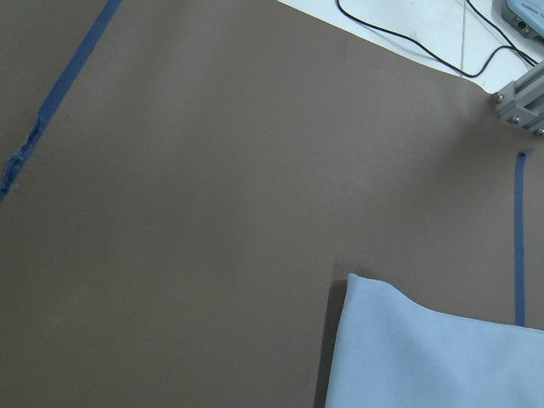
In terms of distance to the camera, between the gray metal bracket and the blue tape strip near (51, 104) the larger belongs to the gray metal bracket.
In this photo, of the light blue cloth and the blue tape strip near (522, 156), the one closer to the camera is the light blue cloth.
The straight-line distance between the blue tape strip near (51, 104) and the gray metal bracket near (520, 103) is 0.408 meters.
